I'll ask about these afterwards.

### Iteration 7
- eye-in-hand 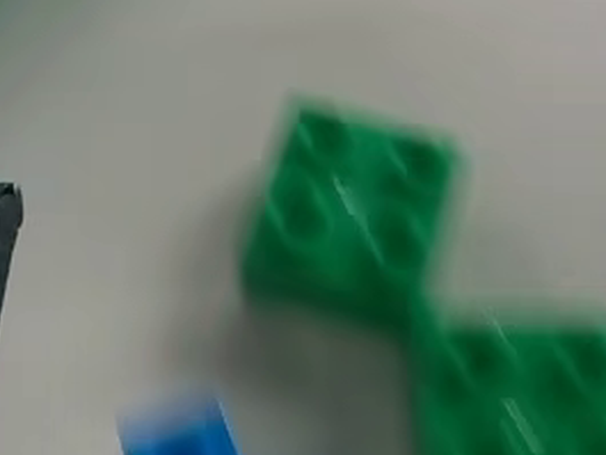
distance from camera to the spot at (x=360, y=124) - 0.16 m

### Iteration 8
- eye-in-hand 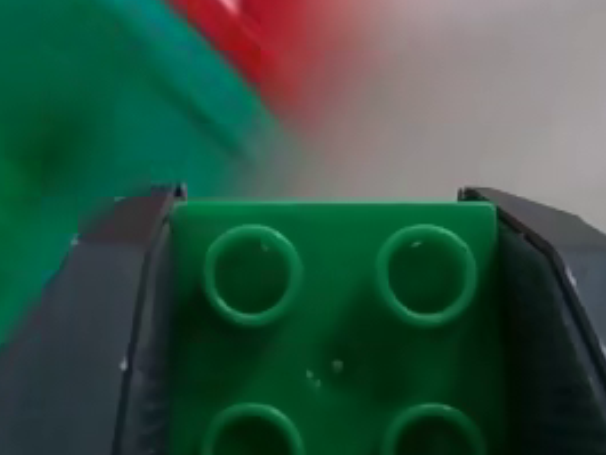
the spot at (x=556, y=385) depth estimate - 0.07 m
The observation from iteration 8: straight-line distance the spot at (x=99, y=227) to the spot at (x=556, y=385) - 0.04 m
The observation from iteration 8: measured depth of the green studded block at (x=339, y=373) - 0.08 m
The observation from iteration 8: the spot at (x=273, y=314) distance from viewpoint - 0.08 m
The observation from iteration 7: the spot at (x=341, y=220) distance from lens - 0.15 m
